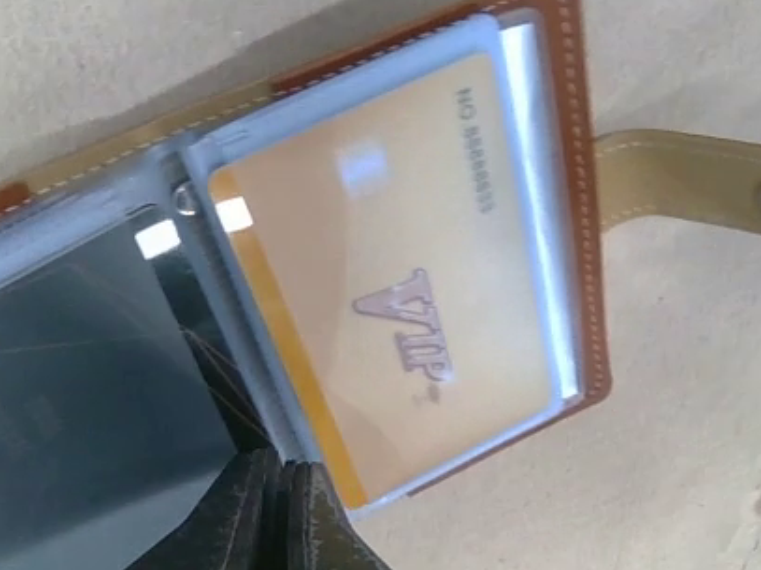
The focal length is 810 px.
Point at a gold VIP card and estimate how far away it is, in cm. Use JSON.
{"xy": [380, 245], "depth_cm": 14.7}
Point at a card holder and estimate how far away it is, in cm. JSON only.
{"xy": [292, 277], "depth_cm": 14.2}
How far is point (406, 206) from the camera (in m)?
0.14
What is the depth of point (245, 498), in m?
0.12
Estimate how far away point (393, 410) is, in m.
0.17
